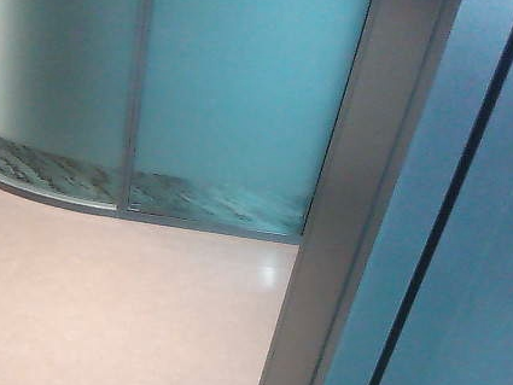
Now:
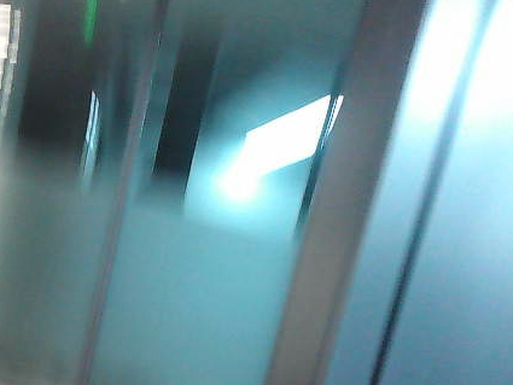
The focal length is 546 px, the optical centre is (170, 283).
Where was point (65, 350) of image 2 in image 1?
[106, 152]
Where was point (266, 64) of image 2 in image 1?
out of view
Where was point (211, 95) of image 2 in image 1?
out of view
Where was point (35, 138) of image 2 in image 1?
out of view
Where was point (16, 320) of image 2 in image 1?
[52, 123]
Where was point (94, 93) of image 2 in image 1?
out of view
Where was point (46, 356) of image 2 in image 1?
[87, 159]
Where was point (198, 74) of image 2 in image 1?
out of view
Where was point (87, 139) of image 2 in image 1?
out of view
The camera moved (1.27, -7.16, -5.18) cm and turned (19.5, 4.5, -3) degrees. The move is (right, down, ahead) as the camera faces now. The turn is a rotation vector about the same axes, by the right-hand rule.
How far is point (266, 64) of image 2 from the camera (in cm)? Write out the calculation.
Same point in image 1: out of view, so can't triangulate
Estimated depth ≈ 252.9 cm
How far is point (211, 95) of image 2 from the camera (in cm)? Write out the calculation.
Same point in image 1: out of view, so can't triangulate
Estimated depth ≈ 256.3 cm
